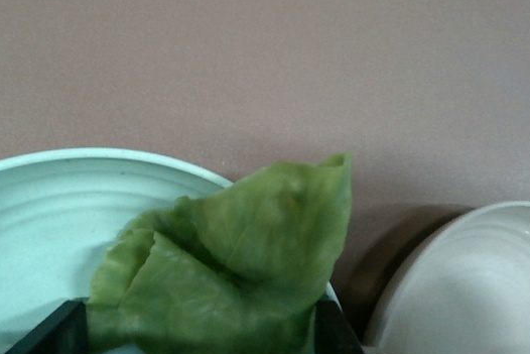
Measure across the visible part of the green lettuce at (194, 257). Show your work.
Physical span ~ 7.7 cm
Endpoints: (120, 234), (321, 297)
Span in pixels = sqrt((321 - 120)**2 + (297 - 234)**2) = 211 px
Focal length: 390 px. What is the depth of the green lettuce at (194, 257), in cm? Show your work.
Distance from the camera = focal length * physical span / span in pixels = 390 * 7.7 / 211 = 14.2 cm
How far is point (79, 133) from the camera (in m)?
0.154
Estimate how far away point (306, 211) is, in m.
0.123
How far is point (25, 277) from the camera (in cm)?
13.8
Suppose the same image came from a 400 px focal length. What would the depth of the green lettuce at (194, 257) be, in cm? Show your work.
Distance from the camera = focal length * physical span / span in pixels = 400 * 7.7 / 211 = 14.6 cm
